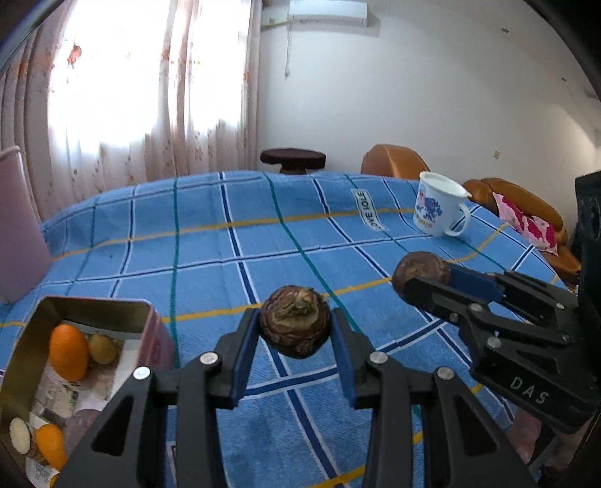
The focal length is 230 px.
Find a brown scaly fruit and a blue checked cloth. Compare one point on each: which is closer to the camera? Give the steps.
Brown scaly fruit: at (295, 315), depth ~ 10.8 cm
Blue checked cloth: at (236, 236), depth ~ 30.3 cm
Depths: 10.8 < 30.3
Answer: brown scaly fruit
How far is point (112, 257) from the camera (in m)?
0.247
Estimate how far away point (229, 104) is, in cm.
164.0
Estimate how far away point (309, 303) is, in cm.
11.0
